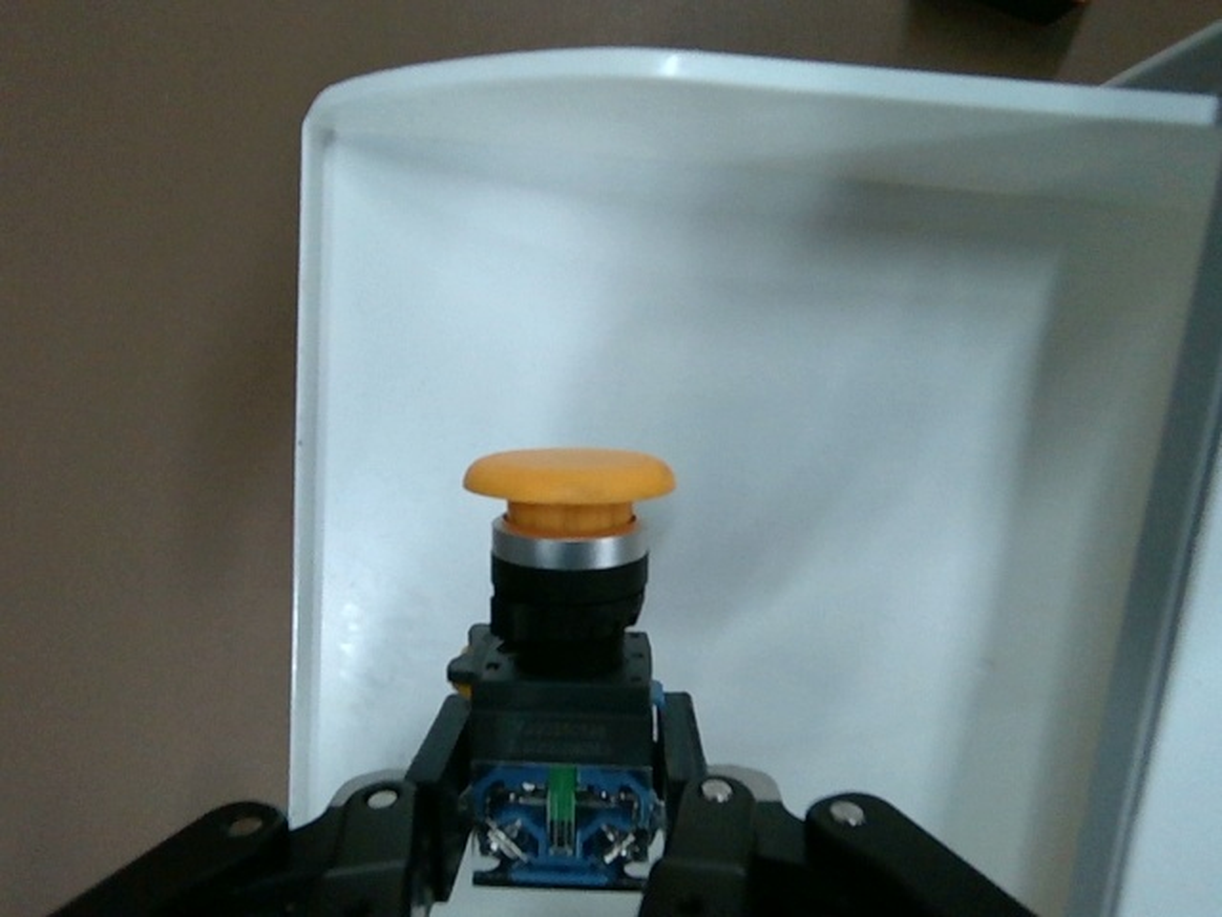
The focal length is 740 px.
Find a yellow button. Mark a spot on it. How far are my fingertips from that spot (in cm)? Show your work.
Where the fingertips would meet: at (566, 730), depth ≈ 16.4 cm
Yellow button: at (562, 491), depth ≈ 14.1 cm
Forward = object depth - fingertip depth = 14.1 - 16.4 = -2.3 cm
Right of the fingertips ≈ 0.1 cm
Down from the fingertips ≈ -5.4 cm
Straight-line distance = √(forward² + right² + down²) = √((-2.3)² + 0.1² + (-5.4)²) = 5.9 cm
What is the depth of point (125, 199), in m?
0.392
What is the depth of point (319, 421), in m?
0.216
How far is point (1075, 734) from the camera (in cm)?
23.0
